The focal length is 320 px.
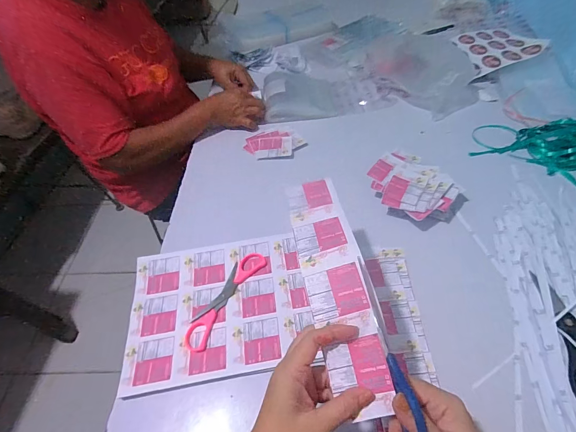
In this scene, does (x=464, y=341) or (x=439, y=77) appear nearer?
(x=464, y=341)

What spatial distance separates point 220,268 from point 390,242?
29.2 centimetres

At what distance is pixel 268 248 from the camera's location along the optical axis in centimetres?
54.9

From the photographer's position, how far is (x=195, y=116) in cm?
75.7

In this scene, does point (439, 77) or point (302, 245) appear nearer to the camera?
point (302, 245)

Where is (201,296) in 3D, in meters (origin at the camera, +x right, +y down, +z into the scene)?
(-0.133, 0.126, 0.510)

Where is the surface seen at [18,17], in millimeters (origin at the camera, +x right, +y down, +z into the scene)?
(-474, -350, 596)

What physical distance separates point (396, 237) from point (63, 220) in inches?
61.91

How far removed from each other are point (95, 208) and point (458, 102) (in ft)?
5.547

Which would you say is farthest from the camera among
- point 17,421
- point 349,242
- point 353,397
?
point 17,421

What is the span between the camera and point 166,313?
0.499 metres

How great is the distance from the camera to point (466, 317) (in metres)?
0.454

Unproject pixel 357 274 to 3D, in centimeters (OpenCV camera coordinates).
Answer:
(7.3, 6.1, 33.3)

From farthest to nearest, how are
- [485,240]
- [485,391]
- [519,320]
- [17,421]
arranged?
[17,421] > [485,240] > [519,320] > [485,391]

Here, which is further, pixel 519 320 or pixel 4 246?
pixel 4 246

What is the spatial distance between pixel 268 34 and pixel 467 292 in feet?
3.080

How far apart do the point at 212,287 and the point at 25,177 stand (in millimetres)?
1256

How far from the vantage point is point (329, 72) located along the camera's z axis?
90.9cm

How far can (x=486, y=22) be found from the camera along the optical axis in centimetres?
99.0

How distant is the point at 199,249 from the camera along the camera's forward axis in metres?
0.563

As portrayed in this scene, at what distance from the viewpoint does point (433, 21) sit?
3.586 feet

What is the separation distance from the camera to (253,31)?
1037 millimetres

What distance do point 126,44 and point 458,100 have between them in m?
0.794
